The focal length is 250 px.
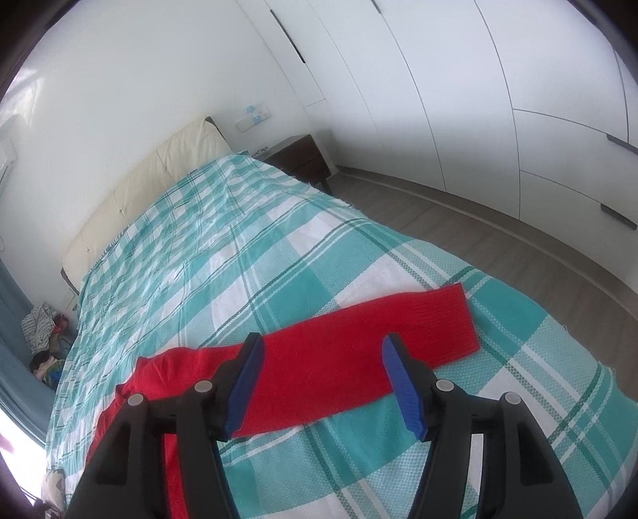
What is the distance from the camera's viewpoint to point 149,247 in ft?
3.483

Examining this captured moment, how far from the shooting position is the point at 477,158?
0.683m

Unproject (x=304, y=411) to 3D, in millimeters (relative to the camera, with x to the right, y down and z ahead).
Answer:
(-18, 128, 207)

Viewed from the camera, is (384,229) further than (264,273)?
No

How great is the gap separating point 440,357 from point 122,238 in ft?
5.324

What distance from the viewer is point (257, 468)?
0.596 ft

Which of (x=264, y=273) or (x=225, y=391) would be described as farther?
(x=264, y=273)

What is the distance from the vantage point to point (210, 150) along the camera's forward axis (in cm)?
127.5

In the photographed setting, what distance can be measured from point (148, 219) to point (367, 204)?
1.277 m

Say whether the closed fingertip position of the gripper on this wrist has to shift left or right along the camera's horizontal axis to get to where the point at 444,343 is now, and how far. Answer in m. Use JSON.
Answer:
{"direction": "right", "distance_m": 0.101}

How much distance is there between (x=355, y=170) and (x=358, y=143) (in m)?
0.278

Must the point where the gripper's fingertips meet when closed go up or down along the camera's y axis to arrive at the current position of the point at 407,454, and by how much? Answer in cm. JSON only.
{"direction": "down", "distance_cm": 9.9}

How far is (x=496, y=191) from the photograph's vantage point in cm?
70.3

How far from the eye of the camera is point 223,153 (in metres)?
1.326

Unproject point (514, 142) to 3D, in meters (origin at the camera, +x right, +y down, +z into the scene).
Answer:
(0.587, -0.405, 0.498)

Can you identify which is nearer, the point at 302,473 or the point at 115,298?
the point at 302,473

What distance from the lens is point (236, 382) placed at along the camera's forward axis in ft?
0.266

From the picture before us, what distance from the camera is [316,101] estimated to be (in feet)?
4.399

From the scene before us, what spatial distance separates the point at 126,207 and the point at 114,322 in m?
0.888

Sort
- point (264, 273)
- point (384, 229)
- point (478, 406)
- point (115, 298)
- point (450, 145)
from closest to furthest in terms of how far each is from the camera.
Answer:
point (478, 406) → point (384, 229) → point (264, 273) → point (450, 145) → point (115, 298)

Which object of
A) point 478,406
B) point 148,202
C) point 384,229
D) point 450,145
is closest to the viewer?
point 478,406

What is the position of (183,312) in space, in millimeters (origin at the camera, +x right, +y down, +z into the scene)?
(-278, 75, 433)

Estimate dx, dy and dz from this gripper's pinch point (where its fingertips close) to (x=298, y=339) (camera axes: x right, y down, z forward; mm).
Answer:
(-26, 31, 124)

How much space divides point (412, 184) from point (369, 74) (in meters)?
0.609

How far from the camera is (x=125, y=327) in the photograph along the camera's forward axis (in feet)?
1.965

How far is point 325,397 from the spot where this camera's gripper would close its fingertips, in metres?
0.107

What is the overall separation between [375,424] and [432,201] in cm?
116.7
